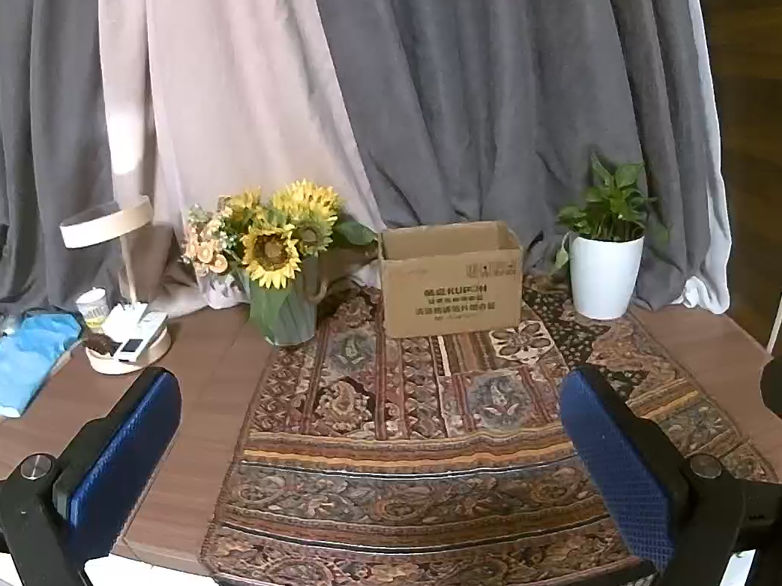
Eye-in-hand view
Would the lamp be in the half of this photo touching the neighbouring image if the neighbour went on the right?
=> no
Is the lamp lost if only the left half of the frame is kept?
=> no
